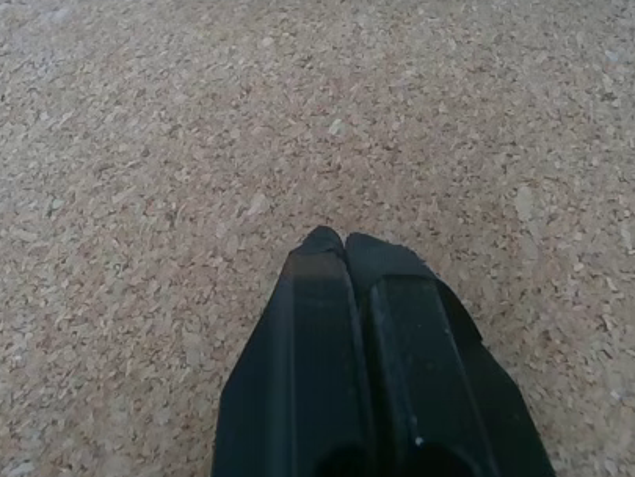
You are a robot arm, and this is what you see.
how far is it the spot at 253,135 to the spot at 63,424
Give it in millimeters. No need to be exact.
About 67 millimeters.

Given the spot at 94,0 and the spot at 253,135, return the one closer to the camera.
The spot at 253,135.

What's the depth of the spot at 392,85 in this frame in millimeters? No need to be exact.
About 136 millimeters.

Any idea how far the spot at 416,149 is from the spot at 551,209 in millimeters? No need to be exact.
About 28 millimeters.

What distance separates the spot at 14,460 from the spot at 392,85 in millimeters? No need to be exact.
About 102 millimeters.

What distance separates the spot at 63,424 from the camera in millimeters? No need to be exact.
About 95 millimeters.

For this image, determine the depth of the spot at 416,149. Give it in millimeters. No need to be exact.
About 124 millimeters.

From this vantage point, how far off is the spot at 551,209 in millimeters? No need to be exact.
About 112 millimeters.

